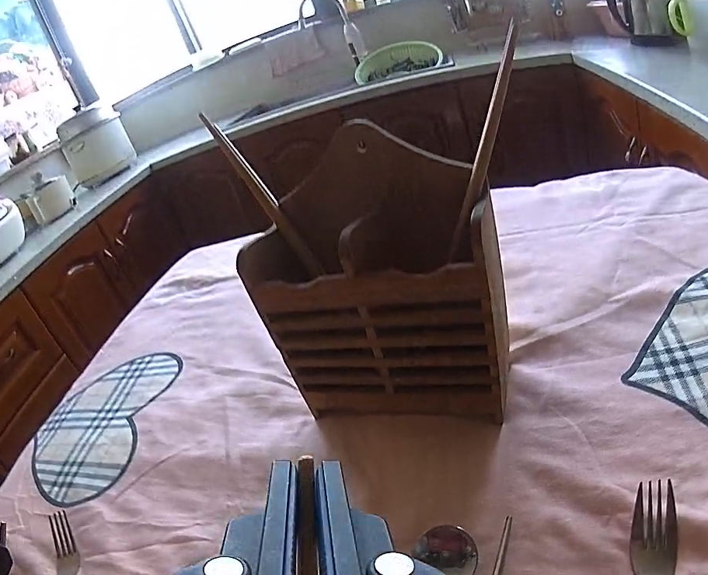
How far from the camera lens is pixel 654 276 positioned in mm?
355

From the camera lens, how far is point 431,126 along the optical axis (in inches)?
53.06

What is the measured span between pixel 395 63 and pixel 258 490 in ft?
5.18

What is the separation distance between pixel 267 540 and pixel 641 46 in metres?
1.53

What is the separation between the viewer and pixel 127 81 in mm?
2125

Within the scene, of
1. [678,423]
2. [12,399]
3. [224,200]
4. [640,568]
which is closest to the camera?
[640,568]

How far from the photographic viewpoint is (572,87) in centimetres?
119.6

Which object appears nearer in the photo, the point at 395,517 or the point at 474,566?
the point at 474,566

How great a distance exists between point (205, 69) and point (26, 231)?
104.9 centimetres

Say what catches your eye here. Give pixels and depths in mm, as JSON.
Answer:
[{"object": "holder", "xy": [390, 331], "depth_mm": 278}]

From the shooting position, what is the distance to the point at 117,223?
4.510 feet

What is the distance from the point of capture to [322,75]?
5.924 ft

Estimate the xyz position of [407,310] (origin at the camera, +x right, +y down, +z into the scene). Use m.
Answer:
(0.030, 0.012, 0.265)

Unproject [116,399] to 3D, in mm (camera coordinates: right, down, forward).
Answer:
(-244, 111, 438)

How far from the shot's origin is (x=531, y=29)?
1.45 meters

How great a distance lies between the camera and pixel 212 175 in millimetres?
1542

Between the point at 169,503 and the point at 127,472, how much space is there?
64 millimetres

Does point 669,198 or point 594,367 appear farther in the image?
point 669,198
